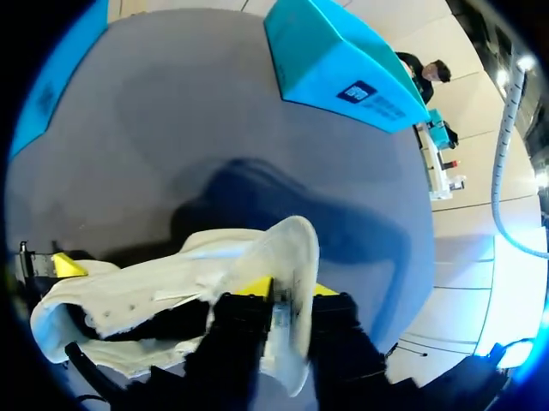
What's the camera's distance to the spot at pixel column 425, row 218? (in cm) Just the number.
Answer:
51.5
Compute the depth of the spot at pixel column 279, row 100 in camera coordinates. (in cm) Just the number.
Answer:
24.3
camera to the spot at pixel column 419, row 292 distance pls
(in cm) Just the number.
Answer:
45.6
